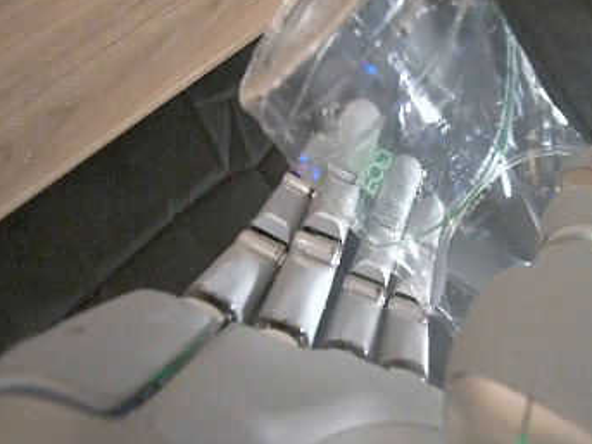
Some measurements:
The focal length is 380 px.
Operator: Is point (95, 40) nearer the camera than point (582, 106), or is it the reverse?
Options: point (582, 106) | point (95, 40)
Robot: point (95, 40)
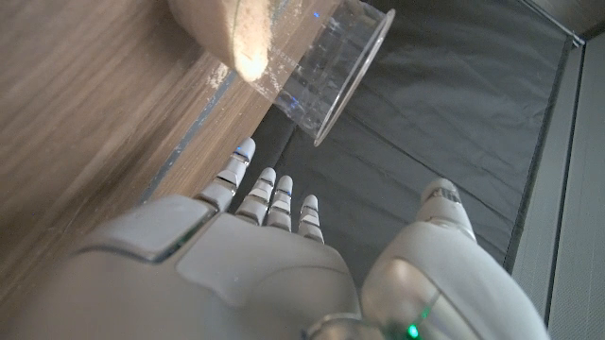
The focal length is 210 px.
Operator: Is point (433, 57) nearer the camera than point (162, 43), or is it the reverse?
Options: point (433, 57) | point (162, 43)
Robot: point (162, 43)
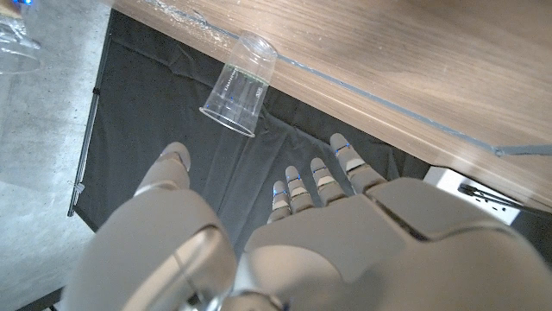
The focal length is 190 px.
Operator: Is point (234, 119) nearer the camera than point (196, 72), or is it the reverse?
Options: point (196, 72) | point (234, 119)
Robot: point (234, 119)
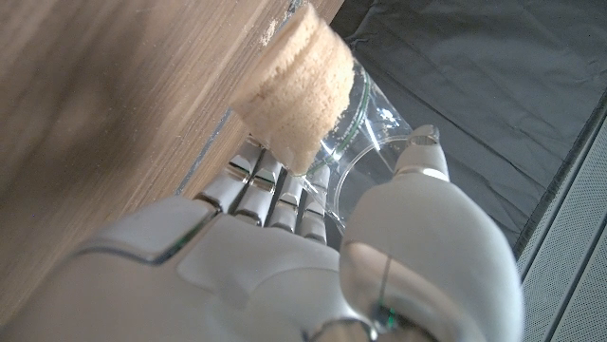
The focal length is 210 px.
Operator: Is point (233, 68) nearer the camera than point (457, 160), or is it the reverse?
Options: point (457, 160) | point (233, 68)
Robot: point (233, 68)
